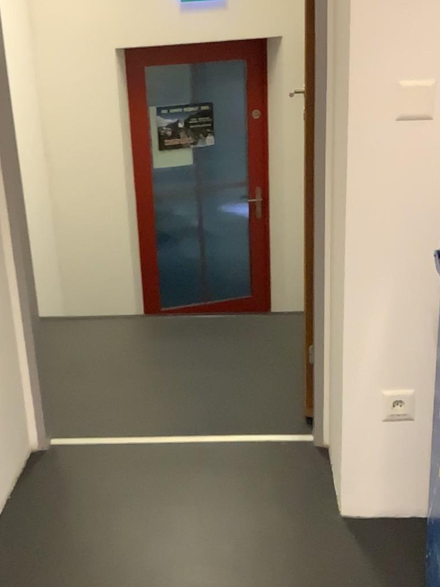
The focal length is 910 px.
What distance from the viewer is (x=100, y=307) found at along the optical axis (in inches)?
195

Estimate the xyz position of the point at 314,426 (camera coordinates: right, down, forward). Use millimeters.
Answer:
(301, 425, 2898)

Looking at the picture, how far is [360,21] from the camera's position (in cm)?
216

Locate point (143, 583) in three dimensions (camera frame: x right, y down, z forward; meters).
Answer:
(-0.20, 0.74, 2.28)

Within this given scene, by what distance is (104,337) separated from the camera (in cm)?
404

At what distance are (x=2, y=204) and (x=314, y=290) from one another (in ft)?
3.14

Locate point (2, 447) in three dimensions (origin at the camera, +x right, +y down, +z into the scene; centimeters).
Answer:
(-67, 47, 275)

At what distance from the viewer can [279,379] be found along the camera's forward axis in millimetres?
3504

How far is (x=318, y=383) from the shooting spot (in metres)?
2.76

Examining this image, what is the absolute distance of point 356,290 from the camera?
2467 mm

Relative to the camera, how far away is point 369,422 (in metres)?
2.51

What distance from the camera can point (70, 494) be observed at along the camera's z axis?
2715 mm

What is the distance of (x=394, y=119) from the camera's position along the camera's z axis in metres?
2.21
